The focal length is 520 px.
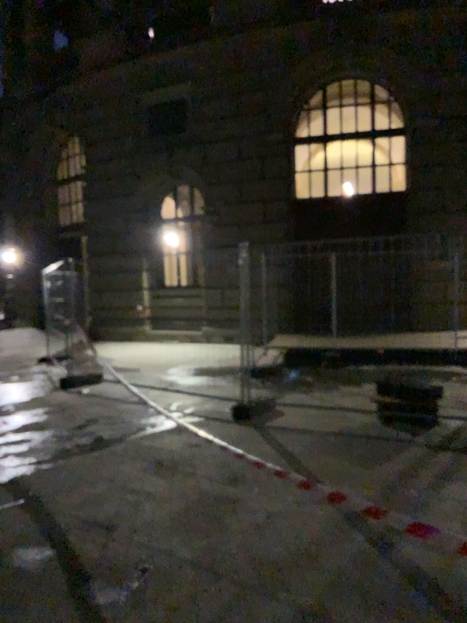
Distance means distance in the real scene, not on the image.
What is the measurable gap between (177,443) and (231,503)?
4.96 ft

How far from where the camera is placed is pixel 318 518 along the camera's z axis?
3.26 m

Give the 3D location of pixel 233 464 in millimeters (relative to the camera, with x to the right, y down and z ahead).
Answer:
(8, 1307, 4277)

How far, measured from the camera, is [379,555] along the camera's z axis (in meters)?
2.81

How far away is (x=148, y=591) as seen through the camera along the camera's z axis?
2477mm

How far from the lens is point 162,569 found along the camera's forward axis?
267 centimetres

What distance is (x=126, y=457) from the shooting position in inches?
175

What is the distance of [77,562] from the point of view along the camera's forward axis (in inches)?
108

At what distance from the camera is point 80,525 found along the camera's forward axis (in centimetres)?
318

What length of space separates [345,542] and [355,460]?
4.75 ft

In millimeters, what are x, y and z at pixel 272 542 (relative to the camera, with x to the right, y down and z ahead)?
(224, 1335, 2939)

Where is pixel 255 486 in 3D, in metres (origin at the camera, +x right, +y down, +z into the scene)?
(0.17, 1.31, 3.78)

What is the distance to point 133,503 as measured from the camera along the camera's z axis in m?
3.50

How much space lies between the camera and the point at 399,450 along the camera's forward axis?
4516mm
